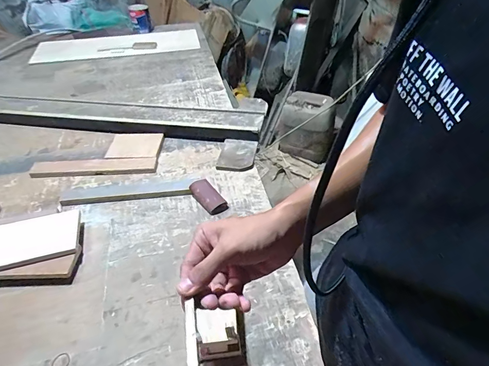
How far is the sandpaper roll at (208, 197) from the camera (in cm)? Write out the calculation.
Endpoints: (194, 181), (222, 212)
Actual span ≈ 11.2 cm
Apparent span = √((222 − 194)² + (212 − 181)²) = 42 px
Focal length ≈ 340 px
Depth = focal length × actual span ÷ apparent span = 340 × 11.2 ÷ 42 = 90.7 cm
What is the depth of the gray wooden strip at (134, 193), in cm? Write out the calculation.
Endpoints: (59, 198), (189, 186)
Actual span ≈ 36.1 cm
Apparent span = √((189 − 59)² + (198 − 186)²) = 131 px
Depth = focal length × actual span ÷ apparent span = 340 × 36.1 ÷ 131 = 93.7 cm
